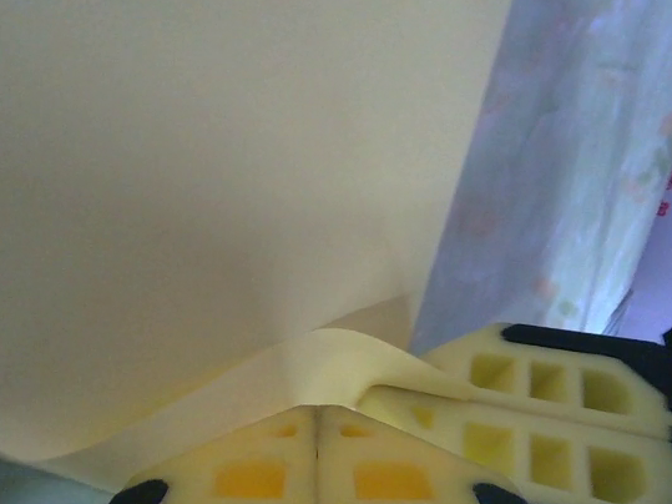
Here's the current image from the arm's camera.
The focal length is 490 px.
> Depth reading at the point at (266, 349)? Report lengths in inches. Digits only.
3.6
> Find the depth of the point at (417, 11). Report lengths in inches. Digits only.
3.6
> How far is the point at (571, 356) from me, looking through this camera? Report lengths in inches. Digits only.
4.7
> Which one is closer up, the point at (607, 186) or the point at (296, 348)?
point at (296, 348)
> Tell me the distance between the point at (121, 302) and the point at (571, 356). Report lengths in inches. Digits only.
4.0
> At what distance from the camera does the point at (121, 302) appear? Report lengths in inches. Digits only.
2.5
